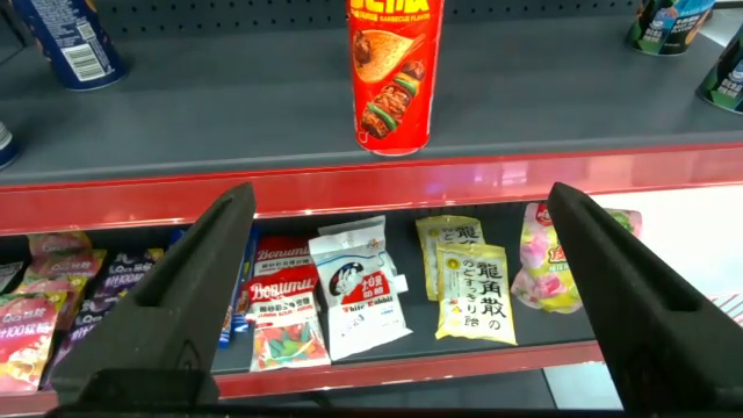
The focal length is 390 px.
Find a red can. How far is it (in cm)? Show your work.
Location: (395, 70)
Opposite edges: (353, 78), (434, 78)
Span in pixels = 434 − 353 = 81 px
True span ≈ 5.9 cm
Depth = focal length × true span / span in pixels = 390 × 5.9 / 81 = 28.4 cm
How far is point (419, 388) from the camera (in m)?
0.94
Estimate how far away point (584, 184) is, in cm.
34.4
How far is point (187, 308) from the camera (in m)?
0.09
